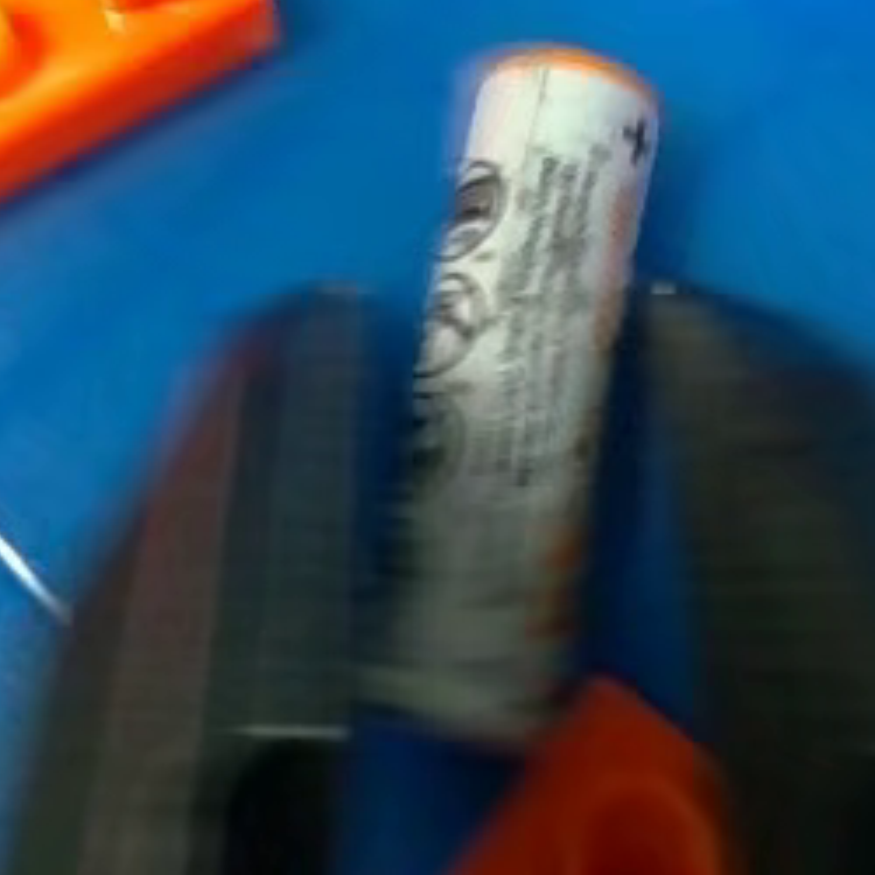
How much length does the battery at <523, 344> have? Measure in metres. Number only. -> 0.049
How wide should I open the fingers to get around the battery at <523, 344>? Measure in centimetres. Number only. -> 1.3
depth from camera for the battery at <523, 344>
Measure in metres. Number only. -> 0.097
